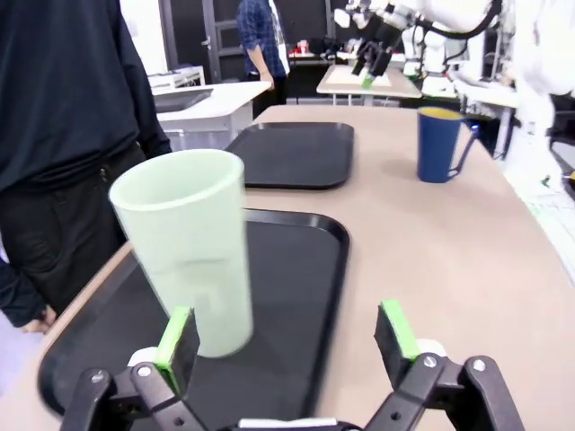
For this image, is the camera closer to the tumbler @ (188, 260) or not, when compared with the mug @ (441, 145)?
Yes
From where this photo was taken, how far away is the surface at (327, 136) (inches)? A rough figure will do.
28 in
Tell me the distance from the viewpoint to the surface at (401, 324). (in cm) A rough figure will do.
11 cm
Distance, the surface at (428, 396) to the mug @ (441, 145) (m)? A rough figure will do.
0.48 m
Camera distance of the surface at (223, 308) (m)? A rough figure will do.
0.23 m
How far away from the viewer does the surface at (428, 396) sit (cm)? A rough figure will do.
8 cm
